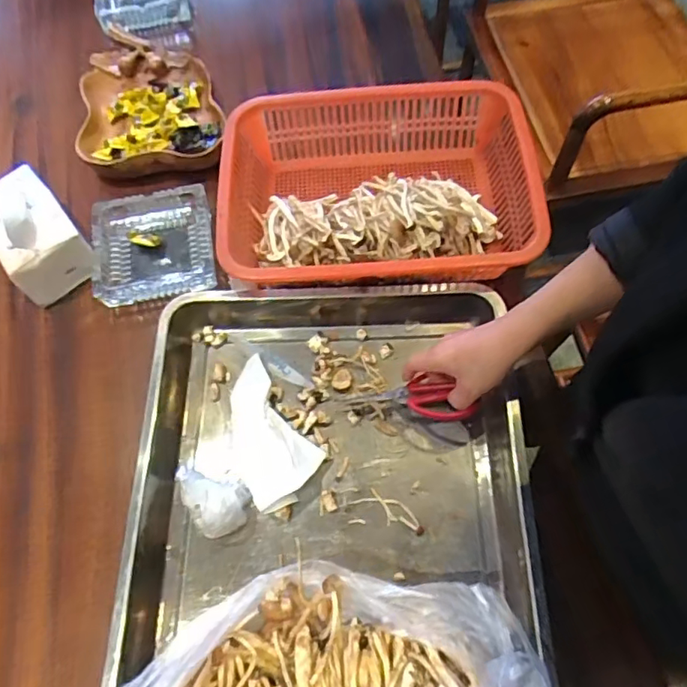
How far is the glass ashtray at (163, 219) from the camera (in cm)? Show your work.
Edge pixels: (94, 257), (212, 234)
Actual span across the line of sight: about 15.7 cm
Span in pixels = sqrt((212 - 94)^2 + (257 - 234)^2) = 120 px
Focal length: about 560 px
Distance from the camera = focal length * actual span / span in pixels = 560 * 15.7 / 120 = 73.3 cm
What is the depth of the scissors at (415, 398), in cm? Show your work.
Edge pixels: (335, 398), (466, 419)
Actual span across the line of sight: about 14.6 cm
Span in pixels = sqrt((466 - 335)^2 + (419 - 398)^2) = 133 px
Distance from the camera = focal length * actual span / span in pixels = 560 * 14.6 / 133 = 61.5 cm
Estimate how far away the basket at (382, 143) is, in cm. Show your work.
Edge pixels: (217, 189), (543, 180)
Actual span across the line of sight: about 41.4 cm
Span in pixels = sqrt((543 - 217)^2 + (189 - 180)^2) = 326 px
Distance from the camera = focal length * actual span / span in pixels = 560 * 41.4 / 326 = 71.1 cm
